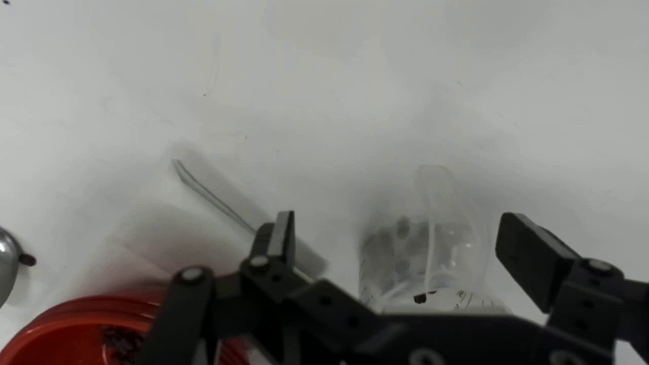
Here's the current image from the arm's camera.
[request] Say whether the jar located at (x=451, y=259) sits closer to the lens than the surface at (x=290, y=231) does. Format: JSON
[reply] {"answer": false}
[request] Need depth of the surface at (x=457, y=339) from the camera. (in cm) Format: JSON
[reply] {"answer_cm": 8.8}
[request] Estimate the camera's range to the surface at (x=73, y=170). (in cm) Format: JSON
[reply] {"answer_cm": 24.9}
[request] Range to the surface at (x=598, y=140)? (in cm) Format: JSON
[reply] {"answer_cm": 23.0}
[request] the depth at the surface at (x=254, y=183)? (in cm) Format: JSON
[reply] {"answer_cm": 24.9}
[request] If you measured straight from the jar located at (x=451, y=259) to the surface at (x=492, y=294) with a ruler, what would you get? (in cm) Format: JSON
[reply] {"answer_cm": 5.1}
